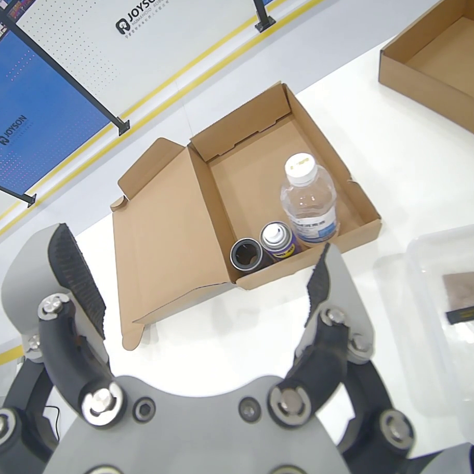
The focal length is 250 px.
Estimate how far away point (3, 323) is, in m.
2.331
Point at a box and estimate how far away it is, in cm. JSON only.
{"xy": [206, 195], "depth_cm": 46.6}
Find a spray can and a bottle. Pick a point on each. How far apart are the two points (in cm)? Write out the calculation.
Spray can: at (277, 238), depth: about 32.2 cm
Bottle: at (307, 189), depth: about 26.5 cm
Offset in the image plane: about 5.6 cm
Depth offset = 32.2 - 26.5 = 5.7 cm
Straight-line distance = sqrt(offset in the image plane^2 + depth offset^2) = sqrt(5.6^2 + 5.7^2) = 8.0 cm
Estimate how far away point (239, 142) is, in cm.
53.5
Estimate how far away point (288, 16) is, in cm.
181.8
